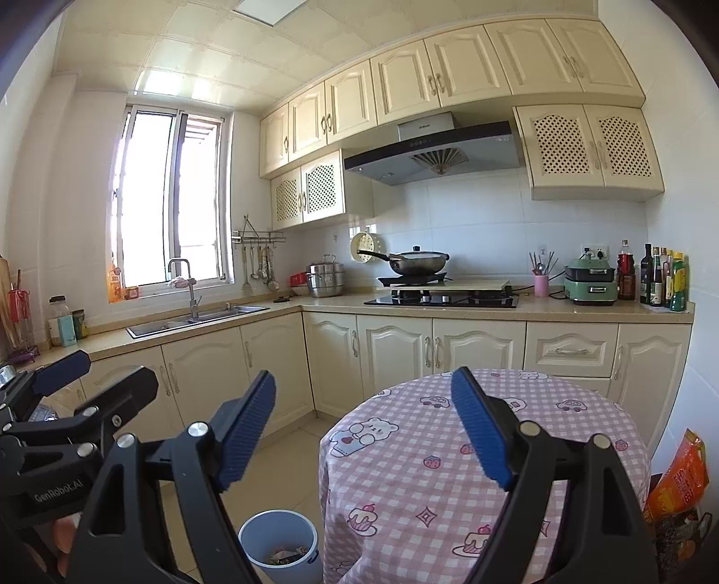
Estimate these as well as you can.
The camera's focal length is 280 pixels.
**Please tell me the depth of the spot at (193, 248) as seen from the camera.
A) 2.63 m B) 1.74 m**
B)

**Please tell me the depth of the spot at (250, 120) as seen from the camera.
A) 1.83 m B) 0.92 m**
A)

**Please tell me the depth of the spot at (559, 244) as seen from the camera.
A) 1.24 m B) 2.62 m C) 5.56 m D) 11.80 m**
A)

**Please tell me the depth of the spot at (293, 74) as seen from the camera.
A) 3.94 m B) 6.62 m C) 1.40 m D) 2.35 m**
C)

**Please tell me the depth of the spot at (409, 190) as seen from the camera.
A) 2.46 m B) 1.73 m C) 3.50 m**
B)

